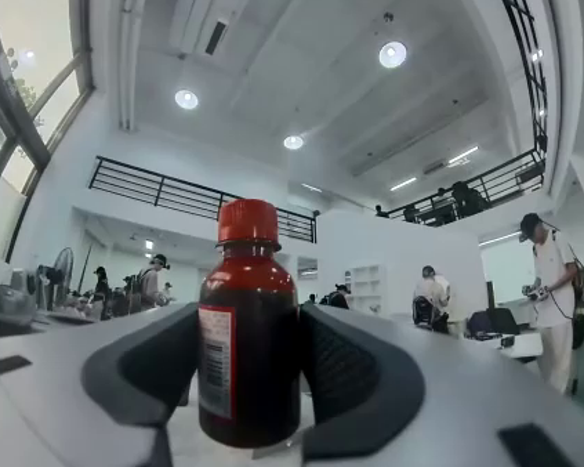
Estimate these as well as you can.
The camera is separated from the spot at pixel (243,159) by five hundred seventy-five centimetres.
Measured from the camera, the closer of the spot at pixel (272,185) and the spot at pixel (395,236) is the spot at pixel (395,236).
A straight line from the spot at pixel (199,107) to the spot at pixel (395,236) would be five hundred ninety centimetres long.
